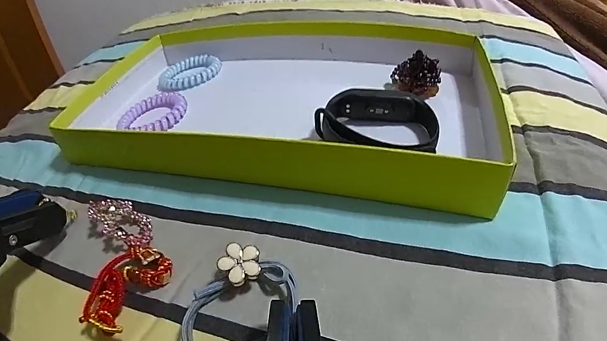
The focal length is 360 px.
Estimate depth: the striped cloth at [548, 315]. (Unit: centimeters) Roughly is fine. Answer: 12
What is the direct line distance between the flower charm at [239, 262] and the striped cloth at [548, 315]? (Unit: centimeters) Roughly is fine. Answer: 13
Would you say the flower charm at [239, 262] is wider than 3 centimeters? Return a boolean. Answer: false
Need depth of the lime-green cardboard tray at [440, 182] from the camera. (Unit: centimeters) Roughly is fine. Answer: 15
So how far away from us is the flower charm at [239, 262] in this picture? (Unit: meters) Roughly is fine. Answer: 0.15
